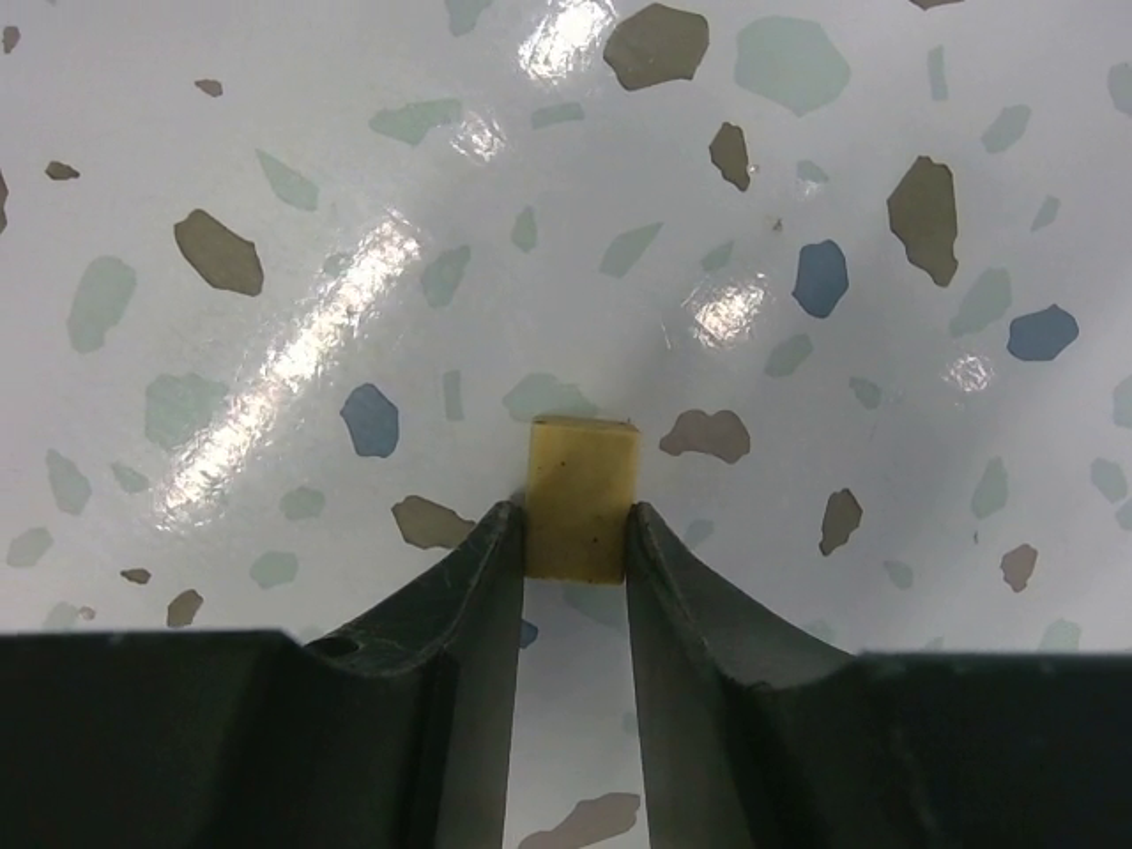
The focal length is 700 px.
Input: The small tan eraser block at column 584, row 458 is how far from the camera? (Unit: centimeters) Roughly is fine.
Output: Roughly 14 cm from the viewpoint.
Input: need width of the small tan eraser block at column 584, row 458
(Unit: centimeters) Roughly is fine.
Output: I'd estimate 2 cm.
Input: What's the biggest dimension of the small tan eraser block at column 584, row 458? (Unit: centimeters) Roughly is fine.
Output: I'd say 3 cm.
